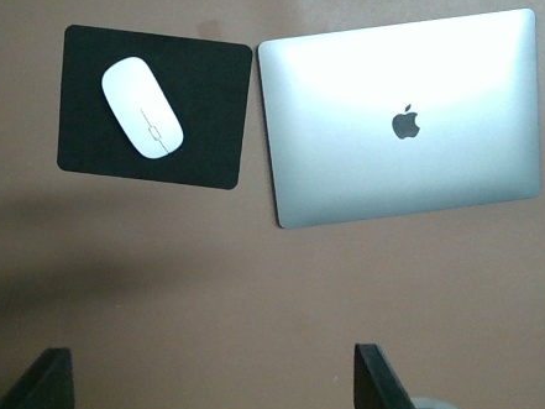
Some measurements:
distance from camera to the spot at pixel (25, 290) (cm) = 55.9
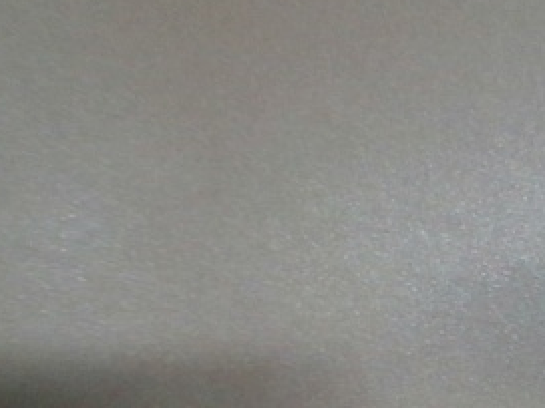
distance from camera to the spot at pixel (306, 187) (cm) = 18.7
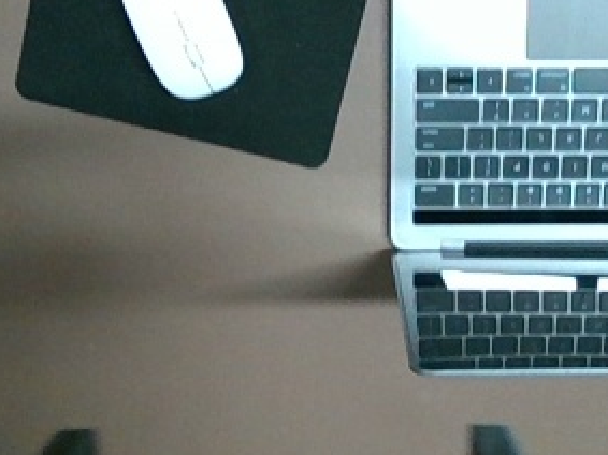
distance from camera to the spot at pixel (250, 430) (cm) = 59.4
